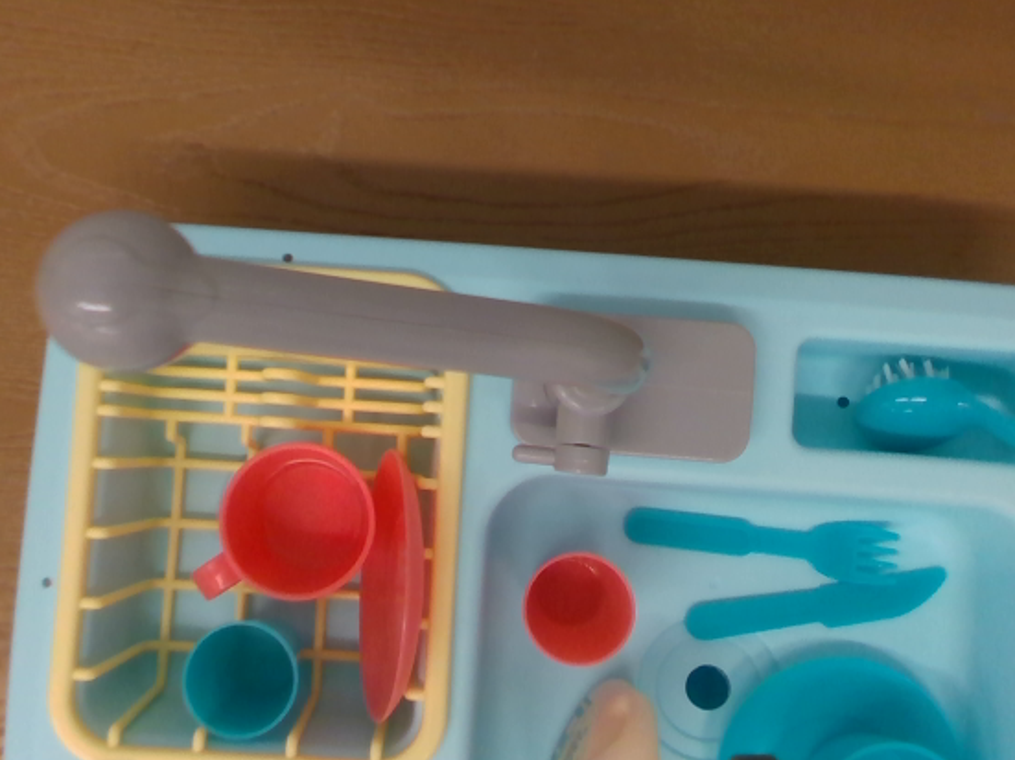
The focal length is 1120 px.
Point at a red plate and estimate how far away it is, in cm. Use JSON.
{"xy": [391, 584], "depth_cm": 40.6}
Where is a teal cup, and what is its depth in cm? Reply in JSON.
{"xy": [240, 679], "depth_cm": 44.3}
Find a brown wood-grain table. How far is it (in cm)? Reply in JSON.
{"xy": [396, 78], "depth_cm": 52.0}
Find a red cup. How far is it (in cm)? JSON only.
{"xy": [295, 519], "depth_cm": 45.8}
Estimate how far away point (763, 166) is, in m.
0.52
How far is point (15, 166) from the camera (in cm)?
52.5
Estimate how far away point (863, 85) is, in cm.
51.5
